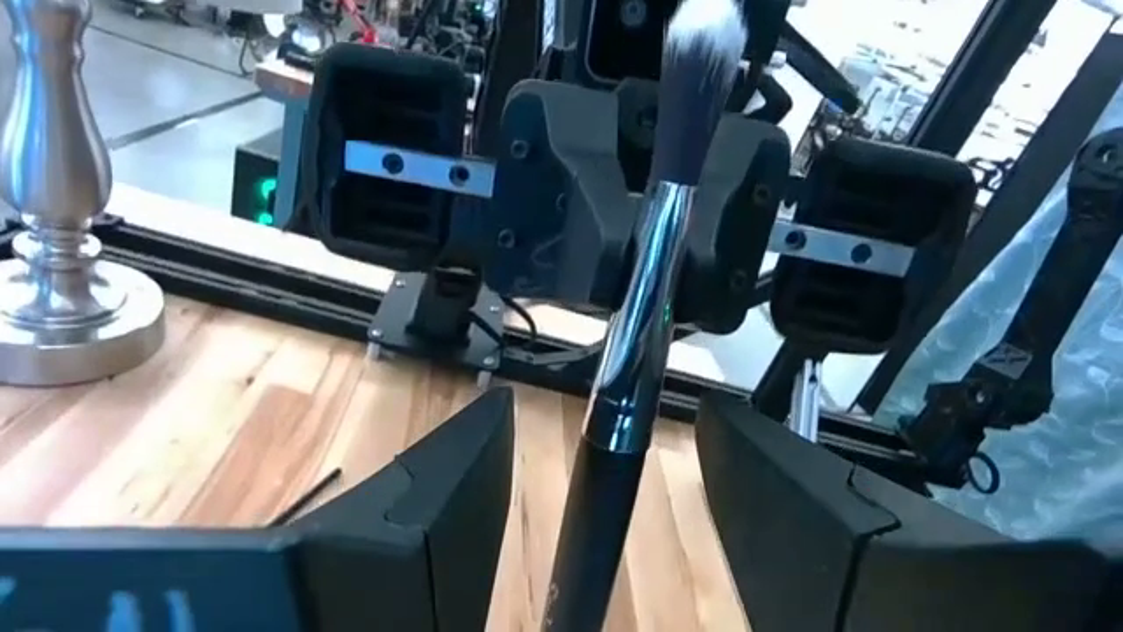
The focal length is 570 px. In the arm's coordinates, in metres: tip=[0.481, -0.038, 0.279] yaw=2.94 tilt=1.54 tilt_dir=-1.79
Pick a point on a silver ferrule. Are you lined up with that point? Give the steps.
Silver ferrule: at (622, 413)
Spot straight below the gripper: (618, 419)
Gap right in the image ≈ -0.002 m
Gap up in the image ≈ -0.010 m
Image right, in the arm's axes = (cos(yaw), sin(yaw)) = (cos(2.94), sin(2.94)) = (-0.980, 0.200)
Image up, in the arm's axes = (-sin(yaw), cos(yaw)) = (-0.200, -0.980)
Move = gap right · image right + gap up · image up = -0.002 · (-0.980, 0.200) + (-0.010) · (-0.200, -0.980) = (0.004, 0.009) m
Target = tip + move = (0.481, -0.038) + (0.004, 0.009) = (0.485, -0.029) m
Length of the move = √(0.004² + 0.009²) = 0.010 m
Lined up (within 0.02 m)? 0.010 < 0.02, so yes
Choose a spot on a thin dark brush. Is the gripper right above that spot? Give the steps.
Thin dark brush: at (708, 78)
Spot straight below the gripper: (618, 419)
Gap right in the image ≈ -0.008 m, after correcting for the viewing angle (in raw pixels, the point is right of the landing spot)
Gap up in the image ≈ -0.004 m
Image right, in the arm's axes = (cos(yaw), sin(yaw)) = (cos(2.94), sin(2.94)) = (-0.980, 0.200)
Image up, in the arm's axes = (-sin(yaw), cos(yaw)) = (-0.200, -0.980)
Move = gap right · image right + gap up · image up = -0.008 · (-0.980, 0.200) + (-0.004) · (-0.200, -0.980) = (0.009, 0.002) m
Target = tip + move = (0.481, -0.038) + (0.009, 0.002) = (0.490, -0.036) m
Length of the move = √(0.009² + 0.002²) = 0.009 m
Lined up (within 0.02 m)? 0.009 < 0.02, so yes
